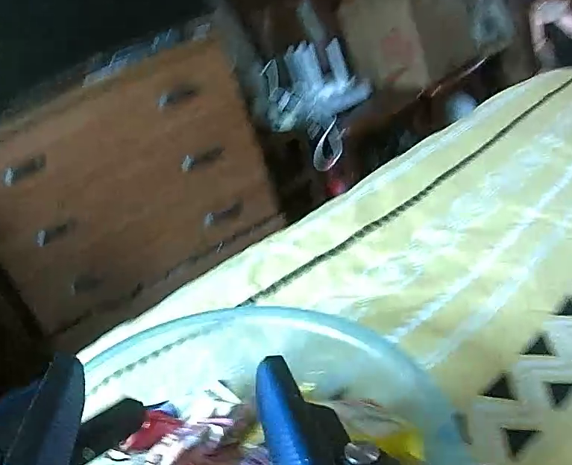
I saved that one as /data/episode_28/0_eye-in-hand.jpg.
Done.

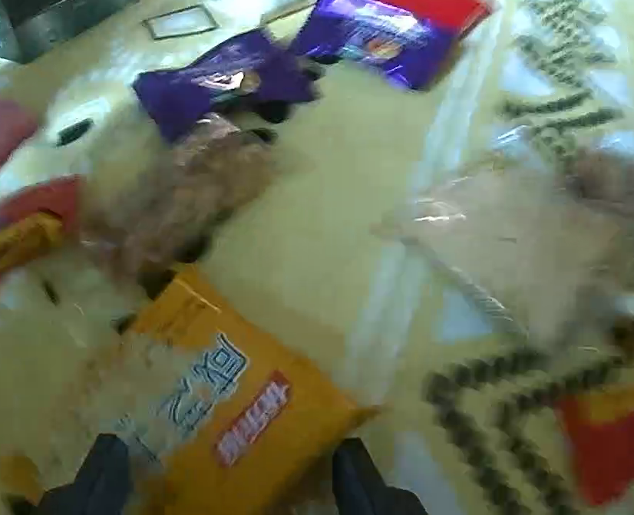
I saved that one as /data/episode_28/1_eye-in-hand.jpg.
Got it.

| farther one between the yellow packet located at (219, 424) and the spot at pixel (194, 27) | spot at pixel (194, 27) |
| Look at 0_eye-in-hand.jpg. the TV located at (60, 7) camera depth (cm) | 106 |
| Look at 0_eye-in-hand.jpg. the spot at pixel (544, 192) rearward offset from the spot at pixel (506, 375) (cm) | 22 |
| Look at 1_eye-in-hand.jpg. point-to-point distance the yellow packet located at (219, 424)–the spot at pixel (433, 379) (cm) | 6 |
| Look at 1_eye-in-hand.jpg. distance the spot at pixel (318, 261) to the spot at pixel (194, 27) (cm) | 16 |
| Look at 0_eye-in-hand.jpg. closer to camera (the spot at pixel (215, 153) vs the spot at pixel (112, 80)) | spot at pixel (112, 80) |
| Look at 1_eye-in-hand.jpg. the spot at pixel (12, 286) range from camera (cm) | 14 |
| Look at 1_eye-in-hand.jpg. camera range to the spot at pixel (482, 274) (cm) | 15 |
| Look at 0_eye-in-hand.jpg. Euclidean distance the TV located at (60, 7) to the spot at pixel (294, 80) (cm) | 77 |
